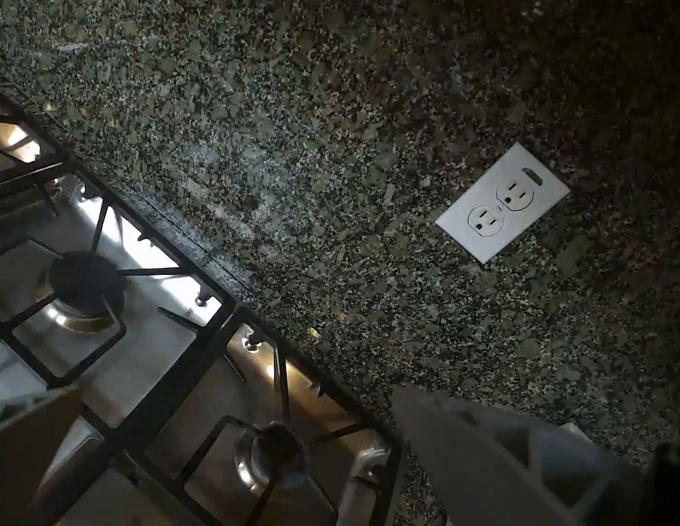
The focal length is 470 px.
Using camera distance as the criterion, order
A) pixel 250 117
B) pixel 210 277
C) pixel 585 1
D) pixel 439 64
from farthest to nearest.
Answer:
pixel 210 277 > pixel 250 117 > pixel 439 64 > pixel 585 1

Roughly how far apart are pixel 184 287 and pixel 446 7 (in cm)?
40.5

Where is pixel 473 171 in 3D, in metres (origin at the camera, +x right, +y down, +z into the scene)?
(0.133, -0.090, 0.479)

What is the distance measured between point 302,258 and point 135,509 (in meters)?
0.342

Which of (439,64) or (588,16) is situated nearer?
(588,16)

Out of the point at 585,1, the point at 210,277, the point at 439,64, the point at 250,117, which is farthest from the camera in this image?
the point at 210,277

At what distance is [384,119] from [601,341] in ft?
1.081

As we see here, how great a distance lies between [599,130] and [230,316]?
422 mm

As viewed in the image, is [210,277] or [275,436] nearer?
[275,436]

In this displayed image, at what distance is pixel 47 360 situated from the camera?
0.373 meters

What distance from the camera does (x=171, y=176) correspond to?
590 mm

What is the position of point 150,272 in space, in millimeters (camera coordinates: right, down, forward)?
(-218, 10, 514)

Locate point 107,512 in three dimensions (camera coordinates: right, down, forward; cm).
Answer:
(-18.7, 21.0, 34.0)

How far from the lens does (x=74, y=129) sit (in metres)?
0.603

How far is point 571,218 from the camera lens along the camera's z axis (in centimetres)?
47.0

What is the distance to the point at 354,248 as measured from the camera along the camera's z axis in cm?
55.7

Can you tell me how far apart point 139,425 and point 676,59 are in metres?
0.563

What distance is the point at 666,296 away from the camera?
0.472 m

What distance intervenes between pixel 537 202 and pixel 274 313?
13.70 inches

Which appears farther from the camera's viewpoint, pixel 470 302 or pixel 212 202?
pixel 212 202

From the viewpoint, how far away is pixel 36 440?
76mm

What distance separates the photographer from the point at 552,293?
0.510 m

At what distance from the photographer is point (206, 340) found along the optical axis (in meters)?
0.498
